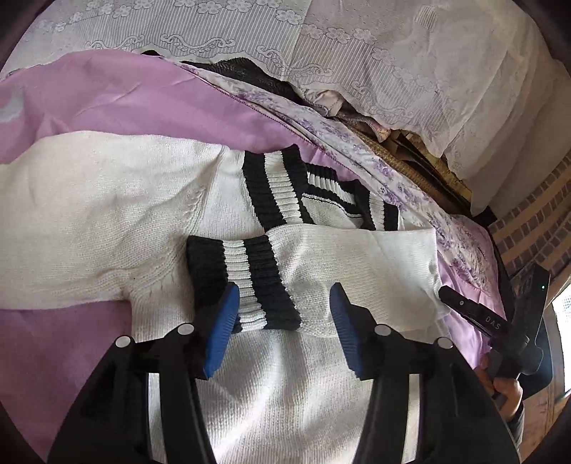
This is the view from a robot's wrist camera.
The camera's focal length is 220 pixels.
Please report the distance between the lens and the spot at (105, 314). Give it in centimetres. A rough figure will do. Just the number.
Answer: 8
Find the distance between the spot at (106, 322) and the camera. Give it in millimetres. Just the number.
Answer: 80
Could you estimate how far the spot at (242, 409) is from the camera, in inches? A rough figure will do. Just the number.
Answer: 3
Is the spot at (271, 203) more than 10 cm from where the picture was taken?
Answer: yep
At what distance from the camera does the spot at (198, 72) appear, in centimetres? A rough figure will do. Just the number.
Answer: 30
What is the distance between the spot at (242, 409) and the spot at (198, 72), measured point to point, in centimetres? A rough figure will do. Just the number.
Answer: 46
